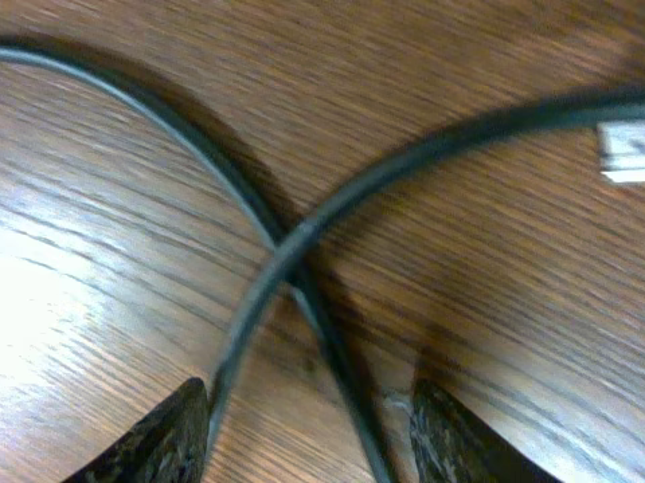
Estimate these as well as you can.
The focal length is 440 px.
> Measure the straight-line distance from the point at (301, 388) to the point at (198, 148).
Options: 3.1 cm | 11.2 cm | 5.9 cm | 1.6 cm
5.9 cm
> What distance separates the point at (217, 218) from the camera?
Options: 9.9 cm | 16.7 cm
9.9 cm
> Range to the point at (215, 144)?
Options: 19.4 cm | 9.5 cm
9.5 cm
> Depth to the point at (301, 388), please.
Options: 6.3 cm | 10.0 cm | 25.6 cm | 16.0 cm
10.0 cm
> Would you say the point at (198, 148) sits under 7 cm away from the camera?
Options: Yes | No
No
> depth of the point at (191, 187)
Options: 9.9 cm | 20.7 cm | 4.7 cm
9.9 cm
